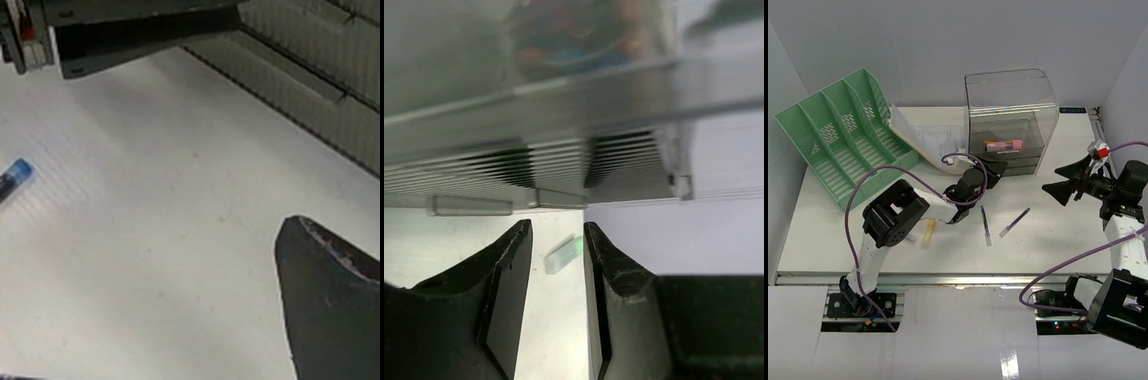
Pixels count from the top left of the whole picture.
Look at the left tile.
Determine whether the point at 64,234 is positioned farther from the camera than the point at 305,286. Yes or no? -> yes
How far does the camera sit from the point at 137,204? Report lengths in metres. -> 0.394 m
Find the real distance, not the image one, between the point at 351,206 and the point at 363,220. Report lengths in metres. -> 0.009 m
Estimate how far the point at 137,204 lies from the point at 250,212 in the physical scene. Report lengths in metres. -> 0.057 m
